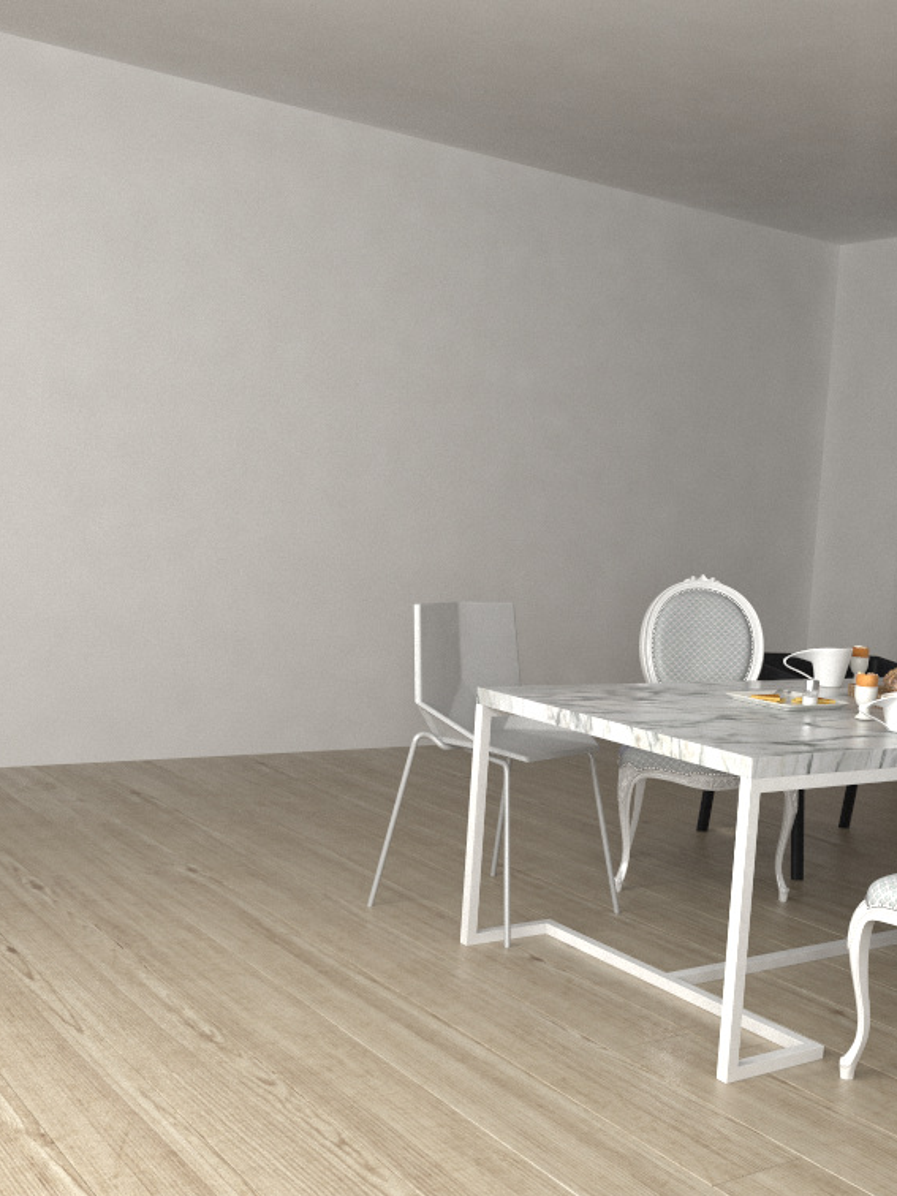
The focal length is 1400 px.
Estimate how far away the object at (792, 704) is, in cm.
321.5
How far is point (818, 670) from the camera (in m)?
3.577
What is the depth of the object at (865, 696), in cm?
303.2
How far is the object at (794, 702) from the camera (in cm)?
320.8
